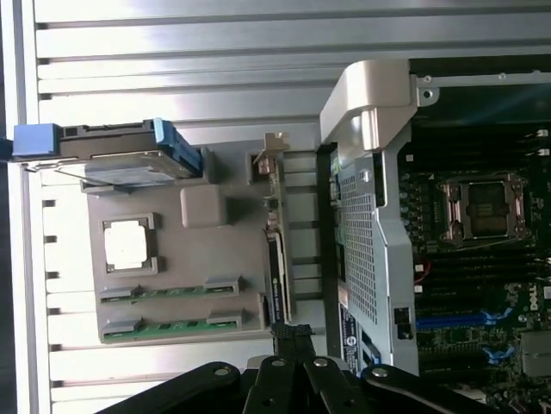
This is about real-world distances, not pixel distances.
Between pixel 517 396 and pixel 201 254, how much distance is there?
37.6 cm

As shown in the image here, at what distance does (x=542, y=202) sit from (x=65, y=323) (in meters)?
0.54

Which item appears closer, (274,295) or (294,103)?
(274,295)

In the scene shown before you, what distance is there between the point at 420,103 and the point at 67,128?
0.23m

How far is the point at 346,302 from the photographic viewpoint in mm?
326

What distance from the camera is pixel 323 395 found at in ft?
0.28

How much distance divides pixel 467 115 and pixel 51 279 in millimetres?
473

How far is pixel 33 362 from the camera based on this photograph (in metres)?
0.37

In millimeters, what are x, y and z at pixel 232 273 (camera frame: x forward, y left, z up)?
(369, 46, -68)

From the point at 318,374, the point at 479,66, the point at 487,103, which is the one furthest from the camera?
the point at 487,103

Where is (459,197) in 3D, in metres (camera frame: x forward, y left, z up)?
(0.362, -0.198, 0.015)

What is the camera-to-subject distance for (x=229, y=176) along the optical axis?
1.225 feet

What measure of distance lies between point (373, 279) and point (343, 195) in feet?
0.32

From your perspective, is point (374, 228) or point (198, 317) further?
point (198, 317)

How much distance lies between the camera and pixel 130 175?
296 millimetres

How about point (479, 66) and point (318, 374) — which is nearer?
point (318, 374)

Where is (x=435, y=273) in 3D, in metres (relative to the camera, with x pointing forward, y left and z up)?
(0.361, -0.172, -0.067)

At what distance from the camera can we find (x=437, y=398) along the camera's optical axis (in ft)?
0.28

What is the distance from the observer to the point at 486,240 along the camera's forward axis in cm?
36.3

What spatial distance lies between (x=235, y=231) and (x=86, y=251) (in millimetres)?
168

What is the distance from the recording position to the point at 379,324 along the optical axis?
23.1 centimetres

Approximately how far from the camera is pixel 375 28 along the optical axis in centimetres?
39.2

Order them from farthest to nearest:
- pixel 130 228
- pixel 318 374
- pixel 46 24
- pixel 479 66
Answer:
pixel 46 24
pixel 130 228
pixel 479 66
pixel 318 374
